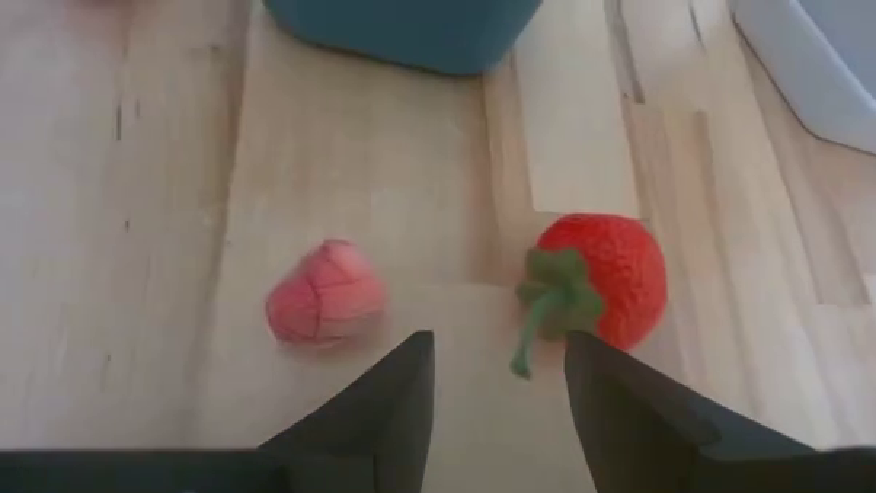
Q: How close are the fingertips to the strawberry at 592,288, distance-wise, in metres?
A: I'd put it at 0.029 metres.
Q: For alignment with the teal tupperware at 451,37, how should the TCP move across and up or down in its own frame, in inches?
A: You'd move 0.5 inches left and 2.8 inches up.
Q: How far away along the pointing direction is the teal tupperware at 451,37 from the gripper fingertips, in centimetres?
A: 5.9 centimetres in the pointing direction.
